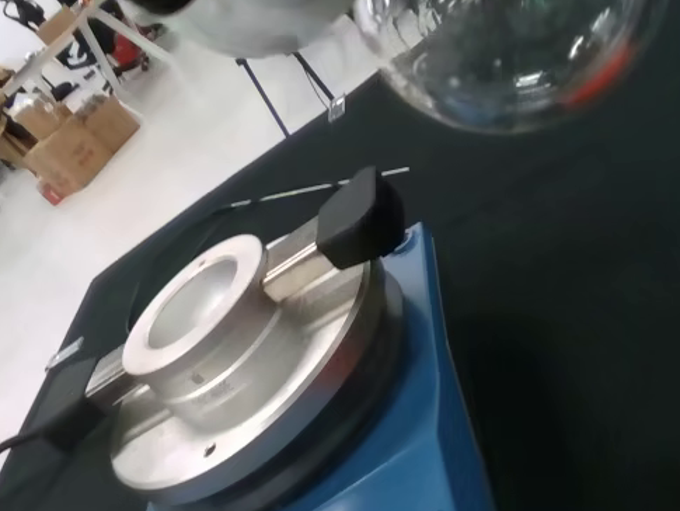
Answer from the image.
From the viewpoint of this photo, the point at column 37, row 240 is four hundred sixty-five centimetres away.
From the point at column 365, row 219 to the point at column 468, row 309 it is fifteen centimetres.
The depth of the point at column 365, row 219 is thirty-one centimetres.
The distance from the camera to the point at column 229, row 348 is thirty-two centimetres.
